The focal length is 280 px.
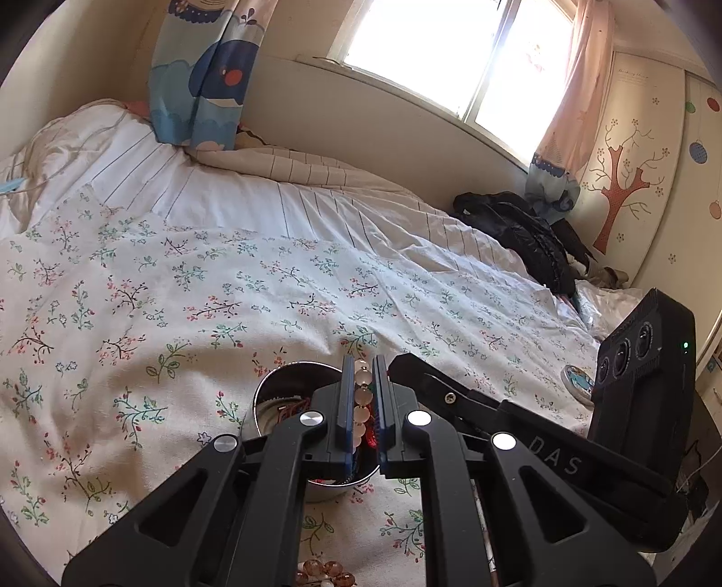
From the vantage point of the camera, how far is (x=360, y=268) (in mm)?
452

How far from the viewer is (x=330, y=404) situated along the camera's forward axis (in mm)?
89

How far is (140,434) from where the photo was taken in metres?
0.122

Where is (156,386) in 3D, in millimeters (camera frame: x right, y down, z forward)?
(-155, 71, 163)

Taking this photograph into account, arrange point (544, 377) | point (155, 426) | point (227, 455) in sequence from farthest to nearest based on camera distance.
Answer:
point (544, 377), point (155, 426), point (227, 455)

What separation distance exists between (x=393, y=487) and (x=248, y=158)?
0.804m

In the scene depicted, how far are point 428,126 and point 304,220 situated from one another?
0.756 metres

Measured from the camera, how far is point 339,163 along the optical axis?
0.862m

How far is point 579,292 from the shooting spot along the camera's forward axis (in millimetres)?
800

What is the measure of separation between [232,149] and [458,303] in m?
0.743

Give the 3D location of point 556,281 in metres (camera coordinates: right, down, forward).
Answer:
(0.679, -0.043, 0.782)

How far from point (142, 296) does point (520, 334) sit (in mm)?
600

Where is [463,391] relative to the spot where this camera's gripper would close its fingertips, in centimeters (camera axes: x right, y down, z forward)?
(4.9, 1.0, -1.3)

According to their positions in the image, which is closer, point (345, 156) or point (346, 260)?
point (346, 260)

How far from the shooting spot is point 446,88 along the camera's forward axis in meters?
0.994

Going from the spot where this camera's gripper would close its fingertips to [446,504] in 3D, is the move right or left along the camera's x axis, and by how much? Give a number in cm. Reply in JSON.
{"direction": "right", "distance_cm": 1.9}

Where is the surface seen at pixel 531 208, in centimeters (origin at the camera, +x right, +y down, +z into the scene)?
(76.4, -37.8, 101.7)

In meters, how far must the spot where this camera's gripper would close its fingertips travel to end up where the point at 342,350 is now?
0.138

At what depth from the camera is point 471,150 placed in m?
1.040

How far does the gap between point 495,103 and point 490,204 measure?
2.022 feet

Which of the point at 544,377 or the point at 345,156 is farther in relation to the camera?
the point at 345,156

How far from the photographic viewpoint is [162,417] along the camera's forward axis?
14.5 centimetres

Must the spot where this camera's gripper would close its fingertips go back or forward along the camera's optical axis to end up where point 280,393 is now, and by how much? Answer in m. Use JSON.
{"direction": "forward", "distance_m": 0.061}

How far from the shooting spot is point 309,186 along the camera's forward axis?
75.5 cm

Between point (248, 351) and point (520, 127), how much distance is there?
1567 mm

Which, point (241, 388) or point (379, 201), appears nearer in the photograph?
point (241, 388)

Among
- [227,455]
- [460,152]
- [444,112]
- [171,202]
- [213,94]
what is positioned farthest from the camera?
[460,152]
